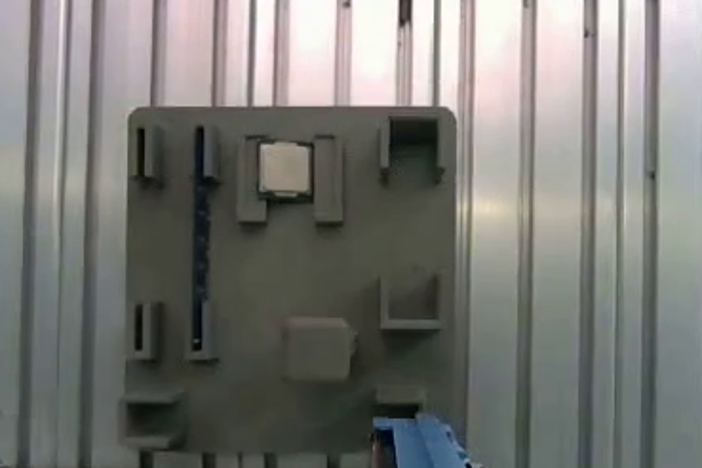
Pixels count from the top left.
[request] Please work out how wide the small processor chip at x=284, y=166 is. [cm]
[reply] 3.2 cm
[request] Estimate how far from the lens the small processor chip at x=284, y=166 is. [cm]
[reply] 46.8 cm
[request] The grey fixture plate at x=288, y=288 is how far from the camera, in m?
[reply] 0.475 m
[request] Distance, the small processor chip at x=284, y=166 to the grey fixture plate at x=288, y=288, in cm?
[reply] 7.5 cm
